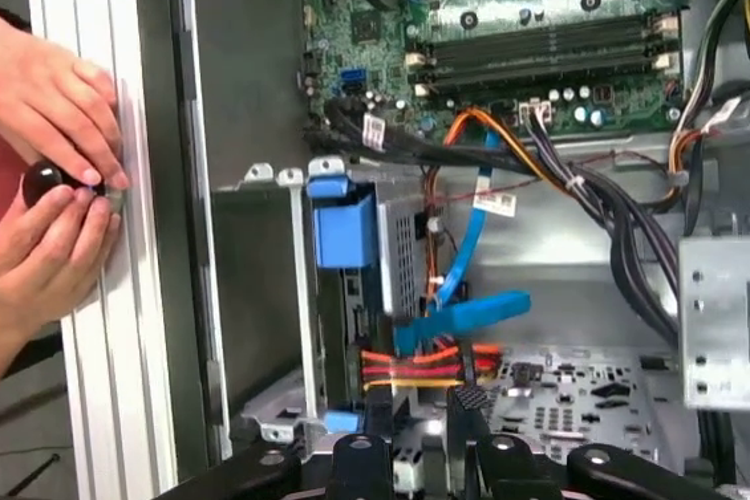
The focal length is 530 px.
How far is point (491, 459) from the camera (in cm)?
10.8
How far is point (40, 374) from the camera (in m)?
1.417
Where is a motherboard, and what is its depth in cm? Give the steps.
Position in the image: (517, 0)
Edges: (304, 11), (680, 11)
Apparent size = 680 - 304 = 376 px
Real size ≈ 24.3 cm
Distance = focal length × real size / apparent size = 530 × 24.3 / 376 = 34.3 cm
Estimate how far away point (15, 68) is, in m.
0.443
